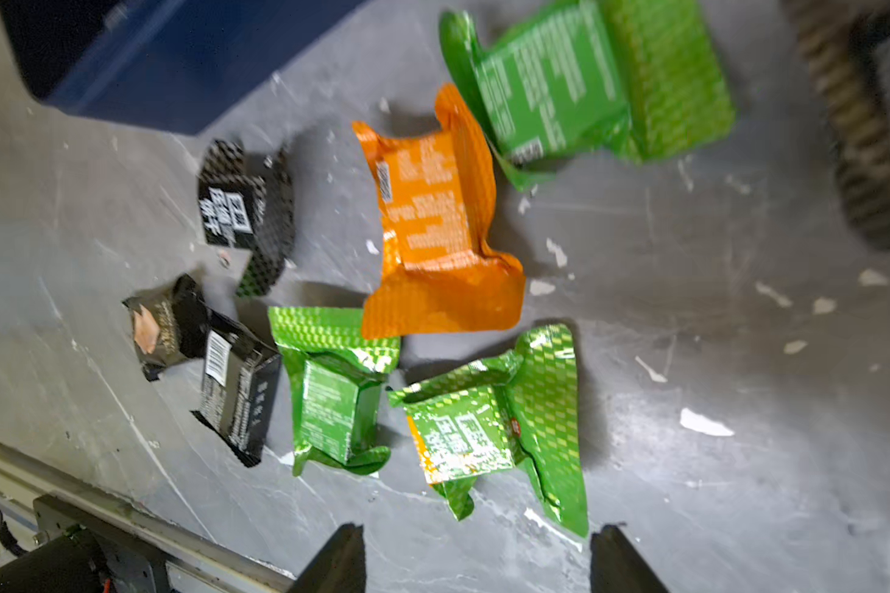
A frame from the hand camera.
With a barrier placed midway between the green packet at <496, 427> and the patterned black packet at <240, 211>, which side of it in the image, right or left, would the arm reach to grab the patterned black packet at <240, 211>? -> left
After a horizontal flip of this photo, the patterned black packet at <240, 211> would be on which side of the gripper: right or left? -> right
